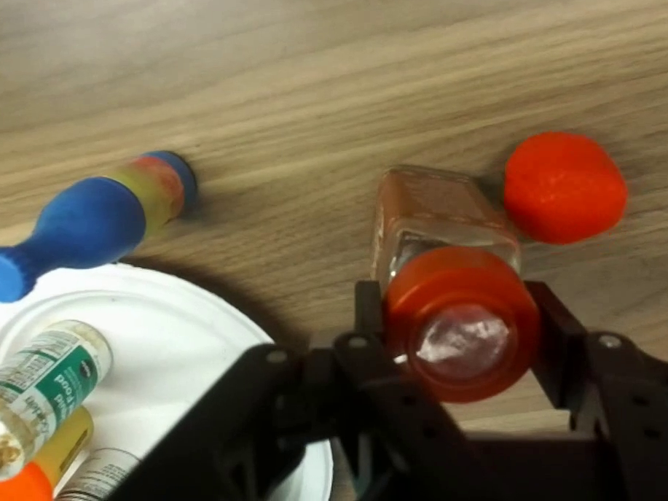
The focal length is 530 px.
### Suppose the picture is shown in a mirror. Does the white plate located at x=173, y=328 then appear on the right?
yes

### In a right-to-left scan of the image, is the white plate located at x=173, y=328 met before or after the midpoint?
after

